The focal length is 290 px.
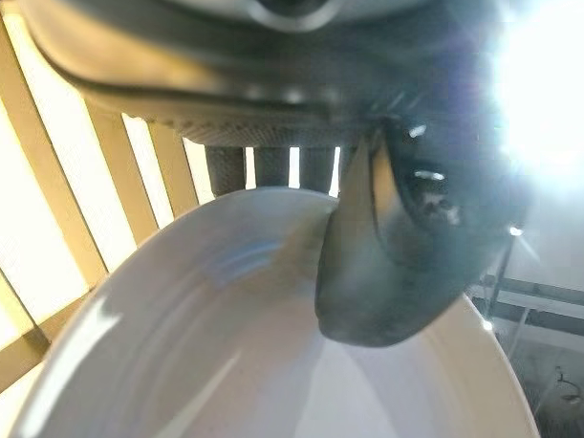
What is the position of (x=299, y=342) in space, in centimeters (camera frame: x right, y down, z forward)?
(0.3, 4.4, 10.2)

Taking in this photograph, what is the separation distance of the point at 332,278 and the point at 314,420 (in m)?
0.06

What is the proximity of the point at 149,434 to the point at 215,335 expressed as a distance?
27mm

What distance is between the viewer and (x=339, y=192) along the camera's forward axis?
68mm

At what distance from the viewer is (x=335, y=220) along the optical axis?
0.218 feet

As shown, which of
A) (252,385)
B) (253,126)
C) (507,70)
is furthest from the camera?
(252,385)

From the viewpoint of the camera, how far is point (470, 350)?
4.67 inches

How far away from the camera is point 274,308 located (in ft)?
0.32

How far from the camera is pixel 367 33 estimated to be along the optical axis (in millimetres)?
43

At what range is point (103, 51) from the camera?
0.148ft

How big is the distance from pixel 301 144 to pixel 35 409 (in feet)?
0.24

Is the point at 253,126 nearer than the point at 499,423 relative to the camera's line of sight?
Yes

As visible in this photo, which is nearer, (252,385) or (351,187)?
(351,187)

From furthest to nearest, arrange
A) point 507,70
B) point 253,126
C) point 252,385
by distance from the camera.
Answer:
point 252,385
point 253,126
point 507,70

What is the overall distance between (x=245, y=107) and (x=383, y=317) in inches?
2.15

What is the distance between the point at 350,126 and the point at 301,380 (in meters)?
0.09

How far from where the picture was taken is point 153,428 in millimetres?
73

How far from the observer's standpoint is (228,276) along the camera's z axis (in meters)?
0.09

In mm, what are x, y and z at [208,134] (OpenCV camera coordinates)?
(-20, -20, 74)

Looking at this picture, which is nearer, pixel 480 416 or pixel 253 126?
pixel 253 126

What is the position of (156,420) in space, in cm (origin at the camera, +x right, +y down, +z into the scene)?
(-3.4, 5.1, 7.3)

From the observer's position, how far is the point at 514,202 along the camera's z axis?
4.4cm

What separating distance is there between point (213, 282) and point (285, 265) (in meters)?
0.02
